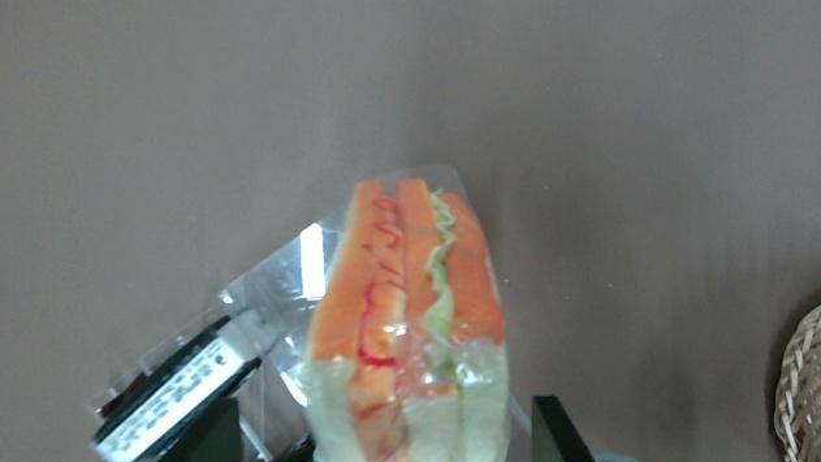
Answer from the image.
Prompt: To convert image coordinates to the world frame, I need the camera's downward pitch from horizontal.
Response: 88 deg

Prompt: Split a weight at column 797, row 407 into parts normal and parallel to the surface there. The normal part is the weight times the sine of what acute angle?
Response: 45 deg

